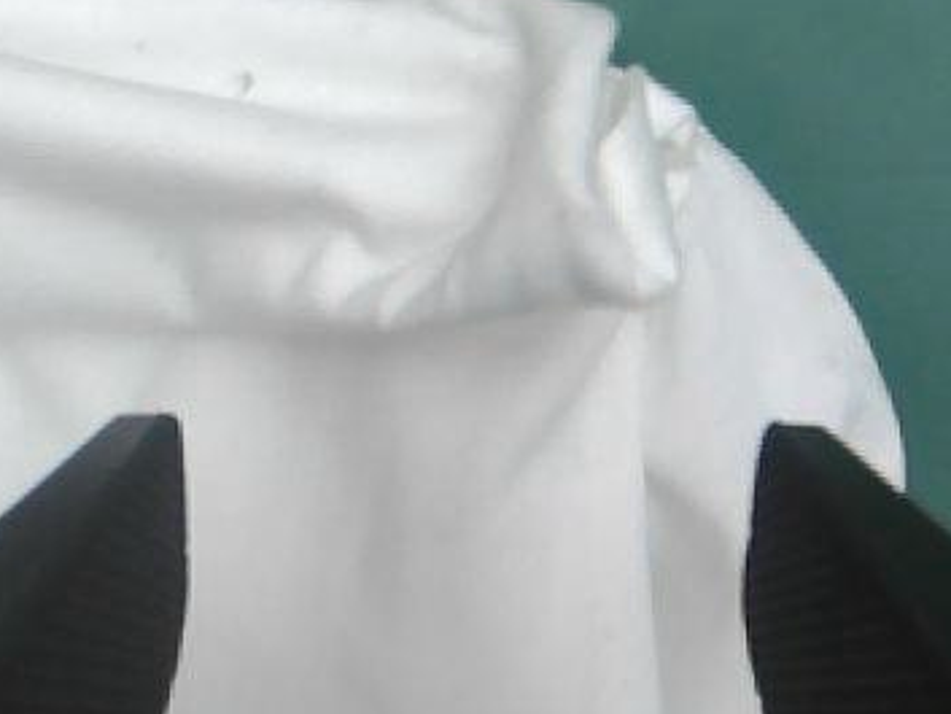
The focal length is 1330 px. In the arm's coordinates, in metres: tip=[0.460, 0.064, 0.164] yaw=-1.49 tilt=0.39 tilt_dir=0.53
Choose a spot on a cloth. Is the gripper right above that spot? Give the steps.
Cloth: pixel (136, 200)
Going straight down, the gripper lands at: (542, 384)
Offset right in the picture ≈ -0.055 m
Offset up in the picture ≈ 0.026 m
Picture right, in the arm's axes = (cos(yaw), sin(yaw)) = (cos(-1.49), sin(-1.49)) = (0.081, -0.997)
Picture up, in the arm's axes = (-sin(yaw), cos(yaw)) = (0.997, 0.081)
Move = offset right × picture right + offset up × picture up = -0.055 × (0.081, -0.997) + 0.026 × (0.997, 0.081) = (0.021, 0.057) m
Target = tip + move = (0.460, 0.064) + (0.021, 0.057) = (0.481, 0.121) m
Length of the move = √(0.021² + 0.057²) = 0.061 m
Lined up (within 0.02 m)? 0.061 ≥ 0.02, so no
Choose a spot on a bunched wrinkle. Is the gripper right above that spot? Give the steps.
Bunched wrinkle: pixel (577, 157)
Going straight down, the gripper lands at: (542, 384)
Offset right in the picture ≈ 0.007 m
Offset up in the picture ≈ 0.034 m
Picture right, in the arm's axes = (cos(yaw), sin(yaw)) = (cos(-1.49), sin(-1.49)) = (0.081, -0.997)
Picture up, in the arm's axes = (-sin(yaw), cos(yaw)) = (0.997, 0.081)
Move = offset right × picture right + offset up × picture up = 0.007 × (0.081, -0.997) + 0.034 × (0.997, 0.081) = (0.034, -0.004) m
Target = tip + move = (0.460, 0.064) + (0.034, -0.004) = (0.494, 0.060) m
Length of the move = √(0.034² + (-0.004)²) = 0.034 m
Lined up (within 0.02 m)? 0.034 ≥ 0.02, so no
